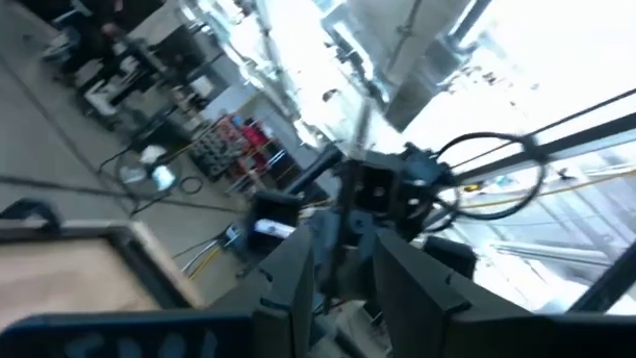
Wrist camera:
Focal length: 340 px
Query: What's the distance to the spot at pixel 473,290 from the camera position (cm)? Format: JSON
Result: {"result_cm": 6.7}
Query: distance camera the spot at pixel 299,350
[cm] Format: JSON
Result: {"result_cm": 7.2}
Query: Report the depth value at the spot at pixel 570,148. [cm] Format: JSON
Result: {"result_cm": 176.5}
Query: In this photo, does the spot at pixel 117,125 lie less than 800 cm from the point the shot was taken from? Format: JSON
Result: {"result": true}
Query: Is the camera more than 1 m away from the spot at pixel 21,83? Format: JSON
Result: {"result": true}
